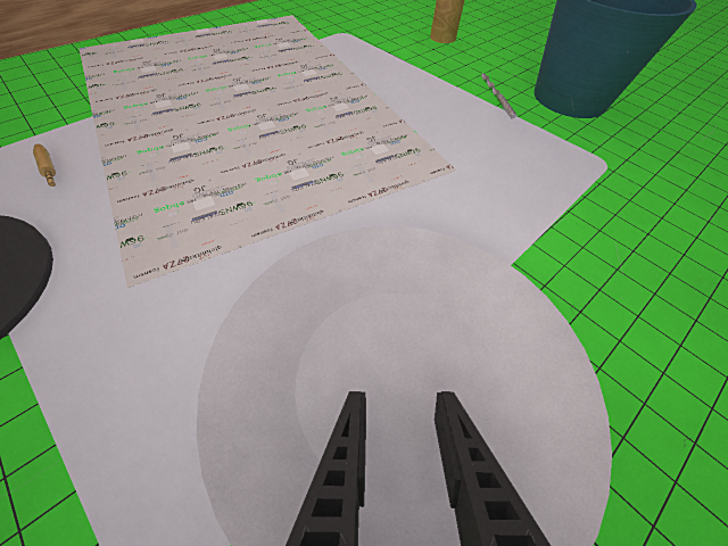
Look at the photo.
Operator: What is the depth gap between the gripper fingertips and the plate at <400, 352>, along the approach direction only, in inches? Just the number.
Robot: 1.1
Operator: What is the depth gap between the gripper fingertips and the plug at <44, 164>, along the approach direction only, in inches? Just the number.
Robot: 4.8
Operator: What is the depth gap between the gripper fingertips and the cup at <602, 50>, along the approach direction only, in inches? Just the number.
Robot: 7.6
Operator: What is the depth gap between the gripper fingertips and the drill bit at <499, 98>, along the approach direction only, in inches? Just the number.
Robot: 9.2
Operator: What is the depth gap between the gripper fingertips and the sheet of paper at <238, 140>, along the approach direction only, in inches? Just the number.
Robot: 6.6
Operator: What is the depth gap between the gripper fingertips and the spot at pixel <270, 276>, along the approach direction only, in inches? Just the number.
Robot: 1.9
